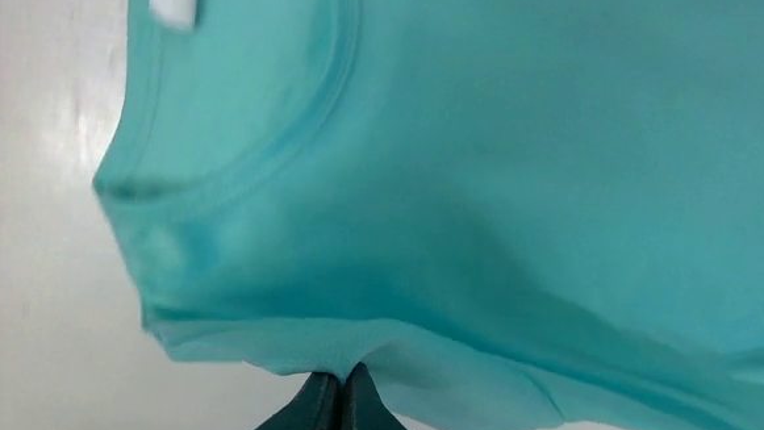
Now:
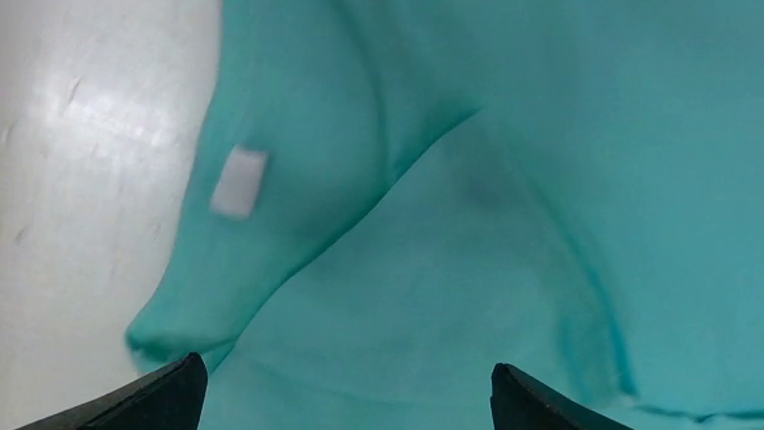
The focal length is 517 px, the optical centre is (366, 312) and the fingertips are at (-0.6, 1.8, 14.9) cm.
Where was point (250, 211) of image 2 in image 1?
[192, 23]
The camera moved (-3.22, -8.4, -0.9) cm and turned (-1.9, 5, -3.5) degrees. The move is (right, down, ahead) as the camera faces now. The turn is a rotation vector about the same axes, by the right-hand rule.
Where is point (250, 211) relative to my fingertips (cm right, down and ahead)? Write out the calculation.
Match in image 1: (192, 23)
Lens distortion: small
Without the rotation = (192, 23) rotated by (1.9, -5, 3.5) degrees = (156, -22)
Disparity in y = -22 − 211 = -233 px
Pixels from centre = -22 − 312 = -334 px
Depth = (focal length × move down − pixels from centre × move ahead) / disparity = (517 × (-8.4) − (-334) × (-0.9)) / (-233) = (-4342.8 − 300.6) / (-233) = -4643.4 / (-233) = 19.9 cm
Right of the camera = (x − centre x) × depth / focal length = (250 − 366) × 19.9 / 517 = -4.5 cm
Down from the camera = (y − centre y) × depth / focal length = (211 − 312) × 19.9 / 517 = -3.9 cm
Offset = (right, down, depth) − fingertips = (-4.5, -3.9, 19.9) − (-0.6, 1.8, 14.9) = (-3.9, -5.7, 5.0) cm
Between the fingers? no
